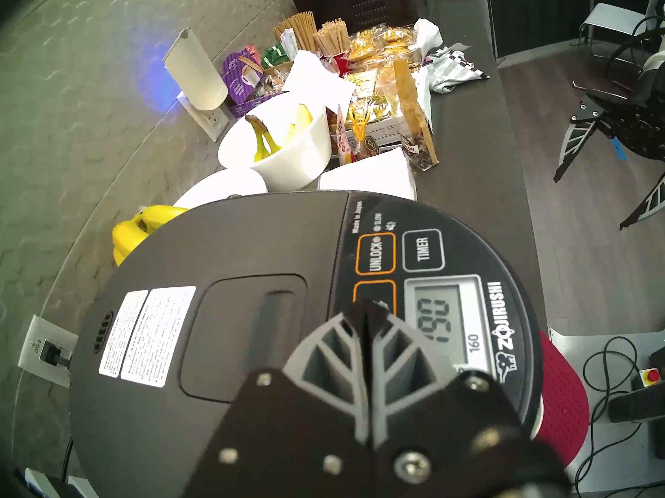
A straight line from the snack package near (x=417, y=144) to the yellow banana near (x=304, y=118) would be twenty-three centimetres long.
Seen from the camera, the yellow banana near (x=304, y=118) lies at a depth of fifty-eight centimetres.
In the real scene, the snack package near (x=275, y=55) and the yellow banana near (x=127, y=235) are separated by sixty centimetres, point to point.
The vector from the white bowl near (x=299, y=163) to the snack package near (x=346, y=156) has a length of twelve centimetres.
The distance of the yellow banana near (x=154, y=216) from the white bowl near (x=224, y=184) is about twelve centimetres.
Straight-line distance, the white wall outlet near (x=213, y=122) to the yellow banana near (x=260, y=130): twenty-four centimetres.
